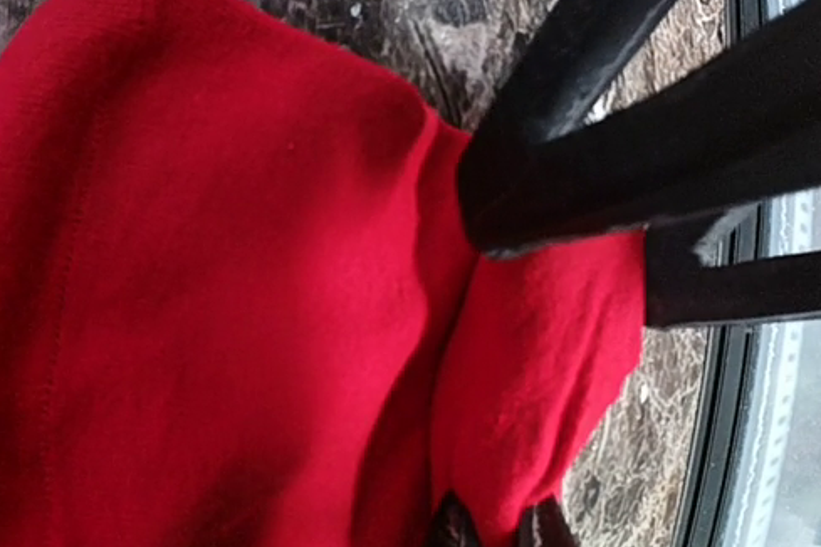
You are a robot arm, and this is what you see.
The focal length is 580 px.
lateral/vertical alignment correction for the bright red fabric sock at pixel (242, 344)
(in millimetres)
33 millimetres left / 40 millimetres up
